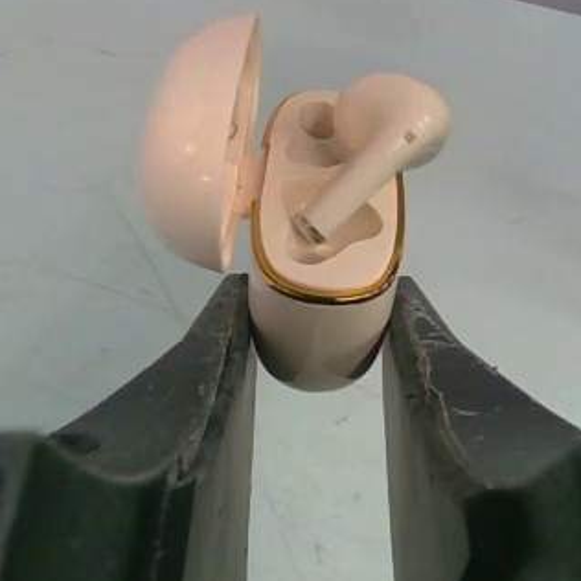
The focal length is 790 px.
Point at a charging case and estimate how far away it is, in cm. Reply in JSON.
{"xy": [214, 181], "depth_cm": 10.2}
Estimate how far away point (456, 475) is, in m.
0.06
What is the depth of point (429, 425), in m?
0.08
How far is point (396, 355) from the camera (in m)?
0.11
